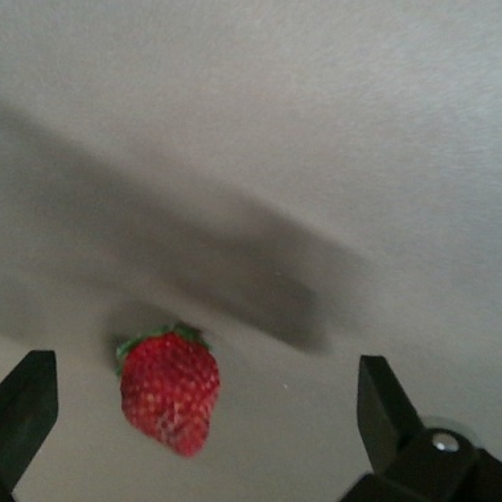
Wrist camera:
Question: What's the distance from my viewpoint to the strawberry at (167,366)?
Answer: about 0.154 meters

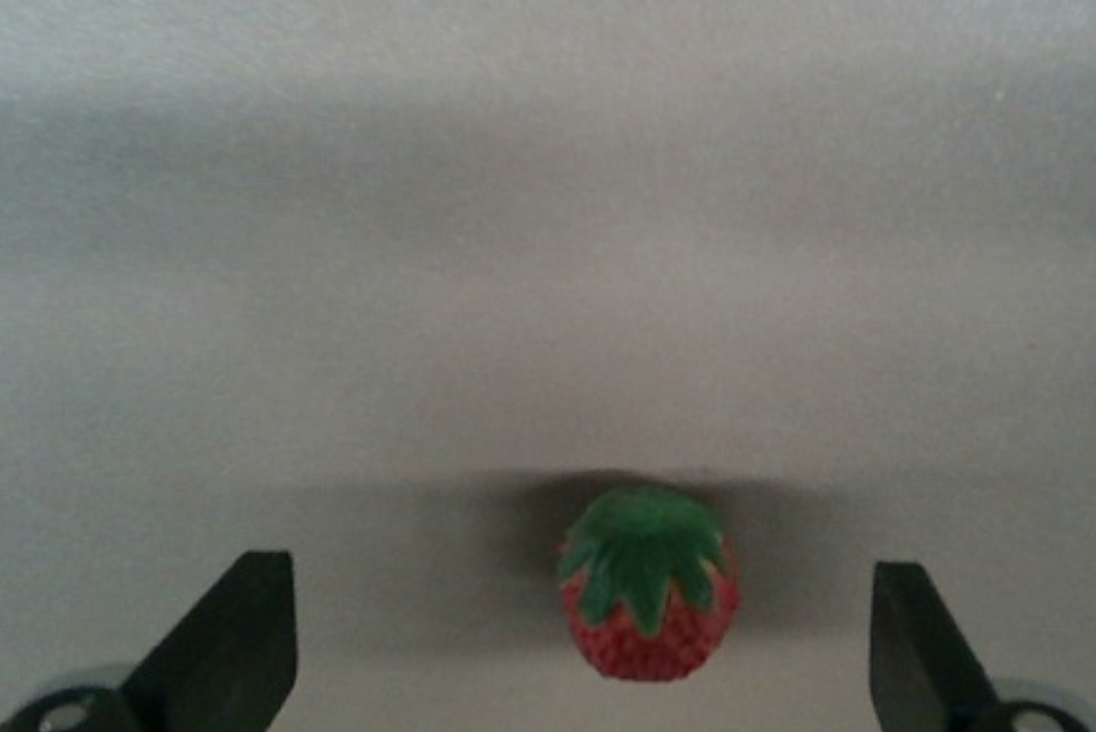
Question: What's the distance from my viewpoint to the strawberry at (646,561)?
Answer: about 0.159 meters

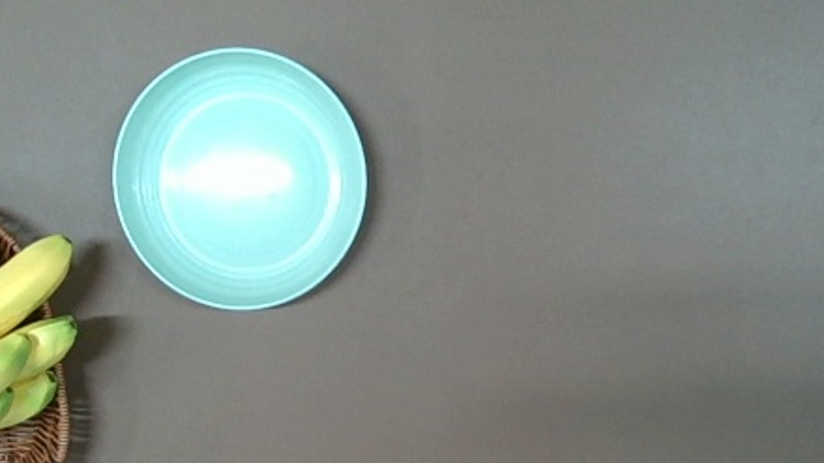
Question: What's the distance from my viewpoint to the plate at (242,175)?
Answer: about 0.576 meters

